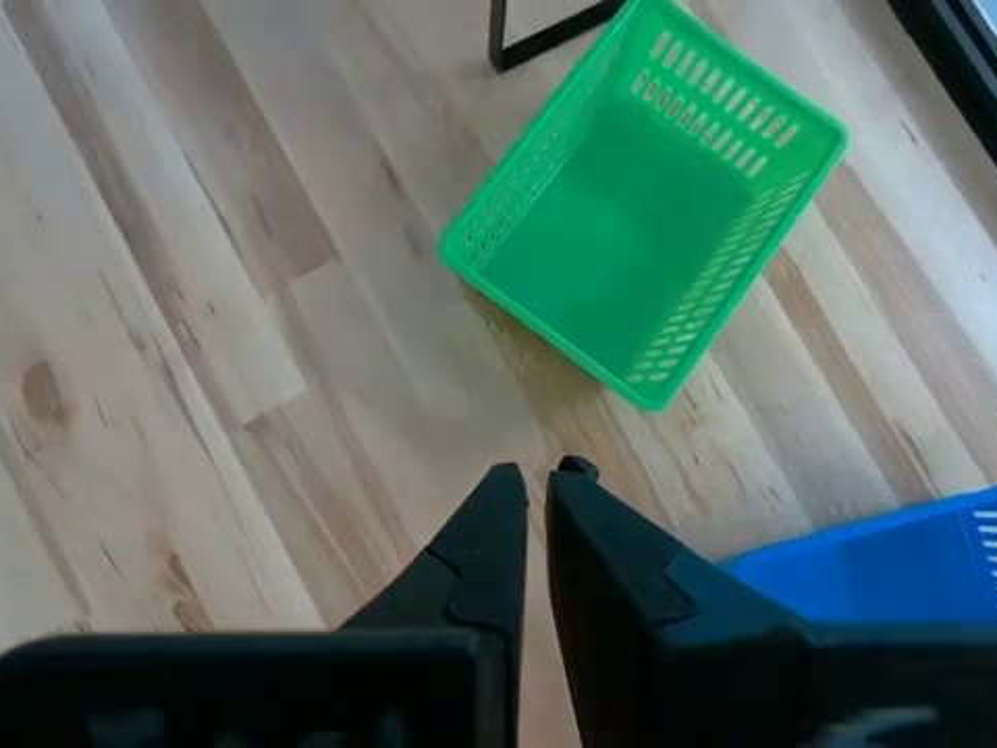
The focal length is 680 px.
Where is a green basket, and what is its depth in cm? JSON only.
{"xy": [622, 225], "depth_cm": 33.7}
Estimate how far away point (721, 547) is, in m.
0.321
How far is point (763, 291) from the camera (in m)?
0.338
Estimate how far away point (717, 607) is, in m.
0.062
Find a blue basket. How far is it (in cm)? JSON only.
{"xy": [991, 557], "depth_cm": 31.8}
